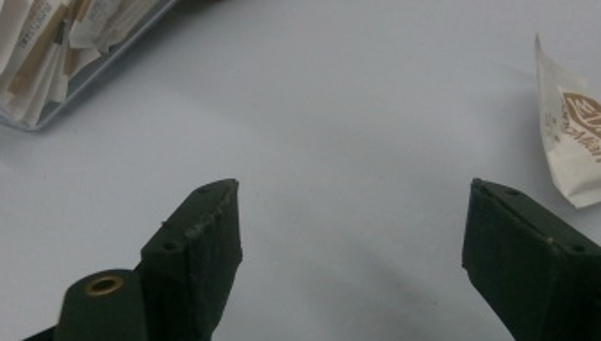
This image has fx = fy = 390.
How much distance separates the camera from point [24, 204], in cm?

15.7 cm

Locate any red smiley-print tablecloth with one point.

I don't see the red smiley-print tablecloth anywhere in the frame.

